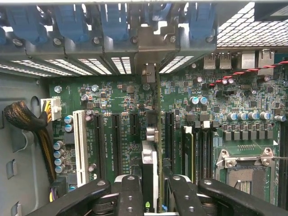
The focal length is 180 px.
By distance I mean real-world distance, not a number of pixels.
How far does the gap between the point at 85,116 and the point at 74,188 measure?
86 mm

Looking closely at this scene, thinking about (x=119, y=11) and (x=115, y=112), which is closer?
(x=119, y=11)

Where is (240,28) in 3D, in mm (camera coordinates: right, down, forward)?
(66, -56, 120)

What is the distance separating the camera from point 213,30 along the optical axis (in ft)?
0.304

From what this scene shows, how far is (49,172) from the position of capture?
200 millimetres

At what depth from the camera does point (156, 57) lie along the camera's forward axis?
108 millimetres

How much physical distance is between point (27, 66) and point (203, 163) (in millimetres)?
202

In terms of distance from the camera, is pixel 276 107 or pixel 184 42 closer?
pixel 184 42

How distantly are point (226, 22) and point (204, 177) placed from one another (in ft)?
0.571

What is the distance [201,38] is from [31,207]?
20.9cm

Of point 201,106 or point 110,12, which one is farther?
point 201,106

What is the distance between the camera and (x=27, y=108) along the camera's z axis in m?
0.141

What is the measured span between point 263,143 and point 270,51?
0.360 ft

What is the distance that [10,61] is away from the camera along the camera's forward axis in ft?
0.349

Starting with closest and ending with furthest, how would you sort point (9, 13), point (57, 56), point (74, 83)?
1. point (9, 13)
2. point (57, 56)
3. point (74, 83)

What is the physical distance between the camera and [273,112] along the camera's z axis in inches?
8.43

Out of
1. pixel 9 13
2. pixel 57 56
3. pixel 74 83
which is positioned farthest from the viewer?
pixel 74 83

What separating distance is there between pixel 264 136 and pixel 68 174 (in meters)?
0.239

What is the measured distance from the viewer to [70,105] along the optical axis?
0.202 meters

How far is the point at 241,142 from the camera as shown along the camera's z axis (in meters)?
0.215

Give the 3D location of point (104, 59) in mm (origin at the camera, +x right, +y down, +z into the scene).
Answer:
(-24, -32, 111)

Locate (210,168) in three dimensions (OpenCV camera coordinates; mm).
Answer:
(81, 71, 214)

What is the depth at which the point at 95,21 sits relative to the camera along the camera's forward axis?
3.48 inches
